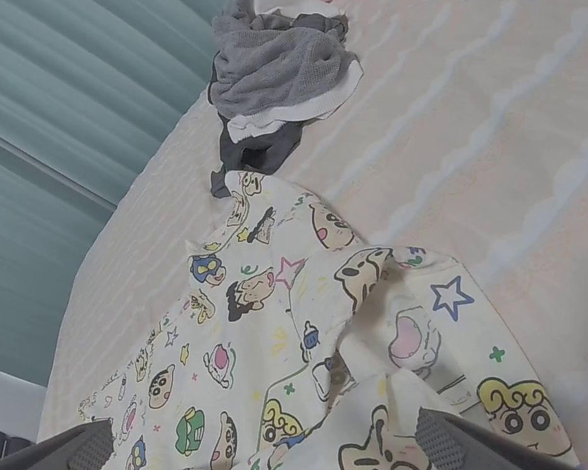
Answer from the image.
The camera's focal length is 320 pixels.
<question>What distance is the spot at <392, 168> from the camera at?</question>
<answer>About 10.4 in.</answer>
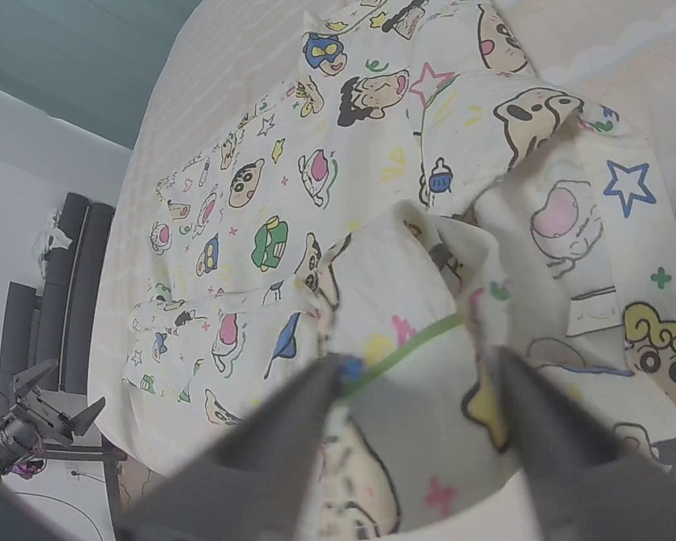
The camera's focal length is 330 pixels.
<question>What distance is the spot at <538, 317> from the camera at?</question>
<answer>About 4.5 in.</answer>
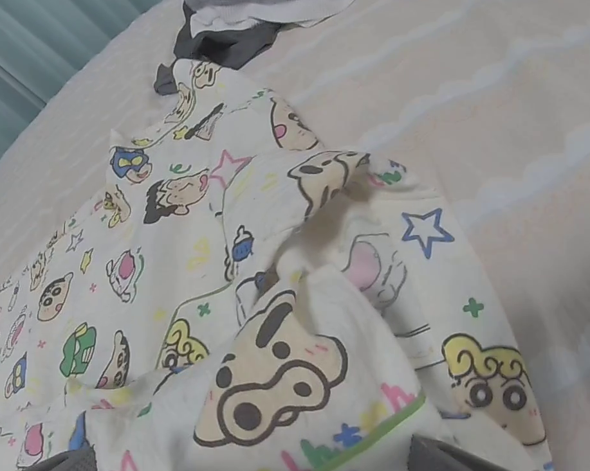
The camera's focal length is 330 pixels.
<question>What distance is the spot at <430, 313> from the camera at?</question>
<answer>About 5.2 in.</answer>
